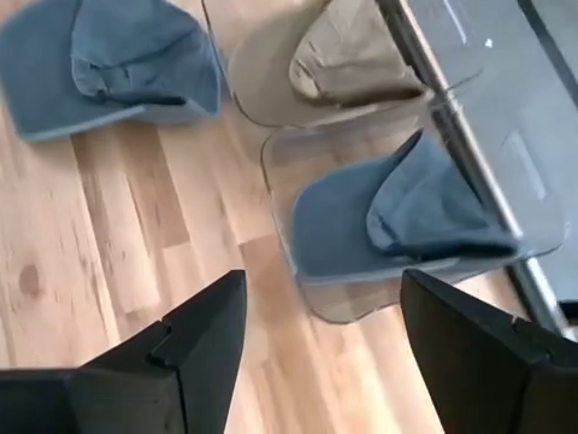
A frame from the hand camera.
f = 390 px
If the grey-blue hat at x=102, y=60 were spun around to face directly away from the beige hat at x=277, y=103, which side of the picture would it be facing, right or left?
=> Left.
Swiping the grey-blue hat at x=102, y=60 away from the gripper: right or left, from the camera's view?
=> Left.
